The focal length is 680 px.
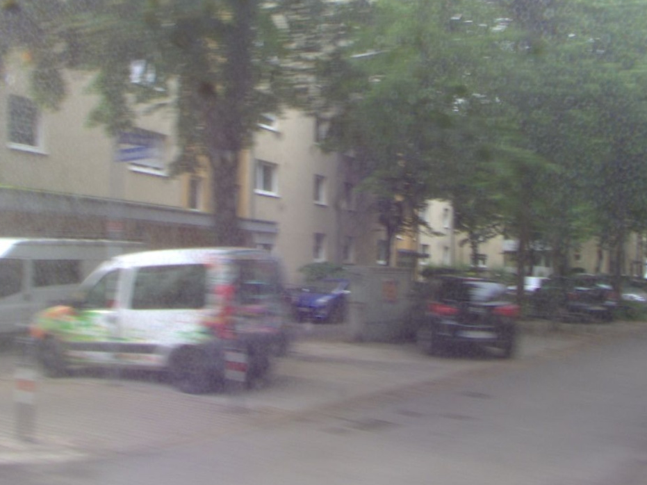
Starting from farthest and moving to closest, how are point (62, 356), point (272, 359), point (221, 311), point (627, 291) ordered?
point (627, 291)
point (62, 356)
point (272, 359)
point (221, 311)

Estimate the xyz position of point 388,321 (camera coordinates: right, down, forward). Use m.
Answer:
(1.49, 1.73, 15.67)

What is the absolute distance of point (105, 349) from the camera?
9.00 m

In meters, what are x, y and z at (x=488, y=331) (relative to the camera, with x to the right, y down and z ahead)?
(2.92, 1.53, 12.26)

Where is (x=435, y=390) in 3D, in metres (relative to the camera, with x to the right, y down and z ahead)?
(1.49, 1.90, 9.16)

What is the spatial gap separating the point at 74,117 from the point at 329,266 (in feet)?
46.1

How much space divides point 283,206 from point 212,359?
74.3 feet

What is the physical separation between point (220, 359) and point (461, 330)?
531cm

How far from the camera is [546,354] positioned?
13.6 metres

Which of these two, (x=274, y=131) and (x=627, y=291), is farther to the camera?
(x=274, y=131)

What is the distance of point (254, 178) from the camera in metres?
28.3

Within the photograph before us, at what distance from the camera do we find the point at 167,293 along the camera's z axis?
9.74 meters

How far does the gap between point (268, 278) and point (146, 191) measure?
14.7 meters

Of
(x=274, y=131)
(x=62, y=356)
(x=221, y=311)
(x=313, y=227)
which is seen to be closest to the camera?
(x=221, y=311)

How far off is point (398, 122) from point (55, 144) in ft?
32.1

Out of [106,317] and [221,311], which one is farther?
[106,317]

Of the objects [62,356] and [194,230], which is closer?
[62,356]

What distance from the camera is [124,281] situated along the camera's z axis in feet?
29.1

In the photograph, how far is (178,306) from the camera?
8402 millimetres

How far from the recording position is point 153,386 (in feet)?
27.9

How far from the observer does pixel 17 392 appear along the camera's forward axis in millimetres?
7974

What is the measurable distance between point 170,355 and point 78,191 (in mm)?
12765

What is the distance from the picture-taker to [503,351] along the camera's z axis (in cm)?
1295
